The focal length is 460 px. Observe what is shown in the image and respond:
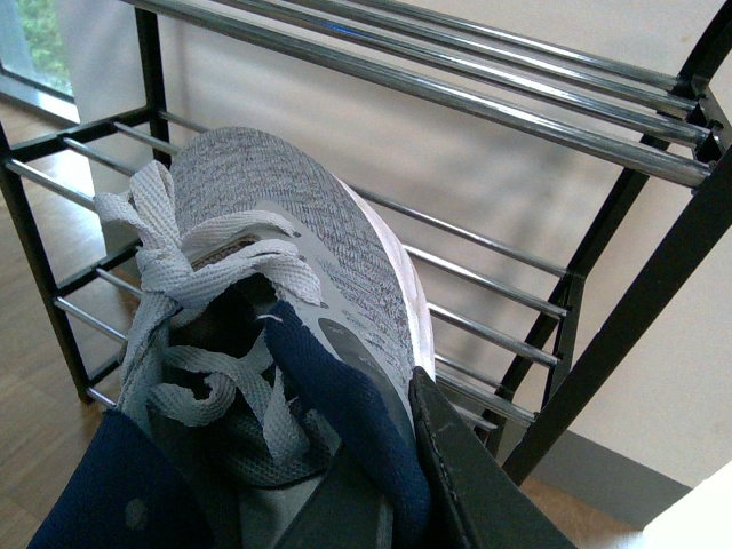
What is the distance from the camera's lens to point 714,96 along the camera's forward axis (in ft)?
1.165

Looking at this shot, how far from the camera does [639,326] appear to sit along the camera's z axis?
301mm

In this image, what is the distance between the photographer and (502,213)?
0.510m

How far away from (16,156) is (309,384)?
1.966 ft

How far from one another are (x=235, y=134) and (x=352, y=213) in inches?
2.34

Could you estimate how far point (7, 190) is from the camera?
0.521 meters

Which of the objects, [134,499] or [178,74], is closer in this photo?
[134,499]

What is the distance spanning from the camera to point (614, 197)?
44.3cm

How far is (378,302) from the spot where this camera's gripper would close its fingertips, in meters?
0.025

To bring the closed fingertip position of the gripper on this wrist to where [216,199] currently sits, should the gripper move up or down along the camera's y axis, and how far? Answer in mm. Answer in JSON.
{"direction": "up", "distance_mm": 47}

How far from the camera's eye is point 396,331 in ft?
0.366

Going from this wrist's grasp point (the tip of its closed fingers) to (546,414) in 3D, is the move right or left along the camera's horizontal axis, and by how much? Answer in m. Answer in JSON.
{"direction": "right", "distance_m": 0.138}

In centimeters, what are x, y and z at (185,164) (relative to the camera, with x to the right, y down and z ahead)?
(-6.2, -4.0, 15.6)

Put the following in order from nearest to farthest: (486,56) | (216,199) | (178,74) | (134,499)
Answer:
(134,499) < (216,199) < (486,56) < (178,74)

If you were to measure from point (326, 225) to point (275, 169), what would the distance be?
3.2 cm

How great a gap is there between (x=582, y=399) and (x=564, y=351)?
6.5 cm

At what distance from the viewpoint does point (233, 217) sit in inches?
4.56

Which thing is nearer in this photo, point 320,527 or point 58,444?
point 320,527

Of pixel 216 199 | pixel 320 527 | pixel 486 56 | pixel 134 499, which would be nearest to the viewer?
pixel 320 527

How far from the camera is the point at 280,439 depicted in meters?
0.106

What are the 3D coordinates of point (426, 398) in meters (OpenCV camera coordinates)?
(0.011, 0.022, 0.083)

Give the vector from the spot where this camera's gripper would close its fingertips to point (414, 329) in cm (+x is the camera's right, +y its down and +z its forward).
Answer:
(0.5, -0.9, 2.2)

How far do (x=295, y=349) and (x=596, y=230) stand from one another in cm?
45.9

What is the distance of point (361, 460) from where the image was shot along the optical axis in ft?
0.221

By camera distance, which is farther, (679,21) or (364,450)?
(679,21)

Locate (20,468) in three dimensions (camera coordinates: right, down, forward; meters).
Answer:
(-0.494, 0.269, 0.644)

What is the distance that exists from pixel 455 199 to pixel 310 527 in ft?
1.604
